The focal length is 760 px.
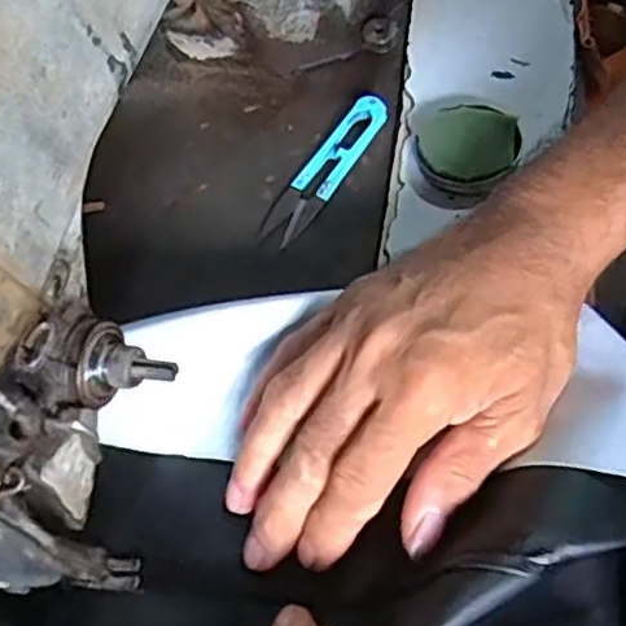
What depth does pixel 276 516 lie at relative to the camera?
0.982 feet

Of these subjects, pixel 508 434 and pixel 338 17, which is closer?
pixel 508 434

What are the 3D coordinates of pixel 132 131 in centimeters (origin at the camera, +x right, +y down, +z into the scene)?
(-10.1, -10.3, 44.1)

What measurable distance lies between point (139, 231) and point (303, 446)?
176 mm

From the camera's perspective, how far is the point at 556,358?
297 millimetres

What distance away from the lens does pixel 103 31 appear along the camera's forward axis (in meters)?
0.217

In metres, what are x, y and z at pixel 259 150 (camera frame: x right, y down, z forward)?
(-0.029, -0.091, 0.426)

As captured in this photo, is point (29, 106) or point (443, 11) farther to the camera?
point (443, 11)

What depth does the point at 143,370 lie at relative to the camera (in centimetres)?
22.2

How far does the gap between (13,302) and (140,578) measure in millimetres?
162

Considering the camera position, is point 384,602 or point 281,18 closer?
point 384,602

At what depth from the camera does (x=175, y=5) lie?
0.442 m

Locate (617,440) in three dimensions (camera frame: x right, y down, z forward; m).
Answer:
(0.113, 0.048, 0.278)

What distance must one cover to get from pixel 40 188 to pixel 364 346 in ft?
0.426

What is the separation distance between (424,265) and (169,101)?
222 millimetres

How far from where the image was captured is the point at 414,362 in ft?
0.892

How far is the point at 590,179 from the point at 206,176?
0.693ft

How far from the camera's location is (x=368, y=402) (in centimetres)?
28.5

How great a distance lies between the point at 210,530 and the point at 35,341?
14.8cm

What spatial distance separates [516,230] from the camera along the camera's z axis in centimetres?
30.1

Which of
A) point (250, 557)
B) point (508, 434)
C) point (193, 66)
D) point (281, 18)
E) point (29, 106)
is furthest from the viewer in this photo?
point (193, 66)

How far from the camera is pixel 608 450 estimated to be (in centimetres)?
27.6

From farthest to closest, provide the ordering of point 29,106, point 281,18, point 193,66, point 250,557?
point 193,66, point 281,18, point 250,557, point 29,106
